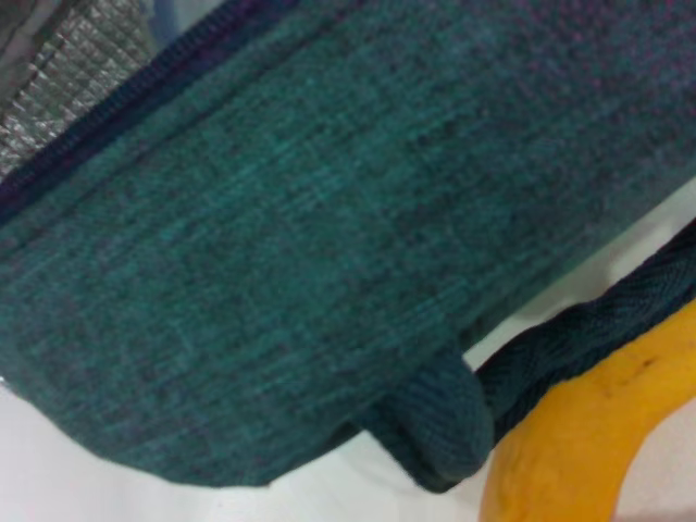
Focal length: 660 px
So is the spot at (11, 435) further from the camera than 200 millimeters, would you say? yes
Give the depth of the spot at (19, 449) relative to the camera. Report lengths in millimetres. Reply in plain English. In camera coordinates, the spot at (19, 449) has a depth of 257 millimeters.
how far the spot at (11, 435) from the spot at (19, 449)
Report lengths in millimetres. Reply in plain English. Straight-line distance, the spot at (11, 435) to the spot at (19, 449): 6 millimeters.
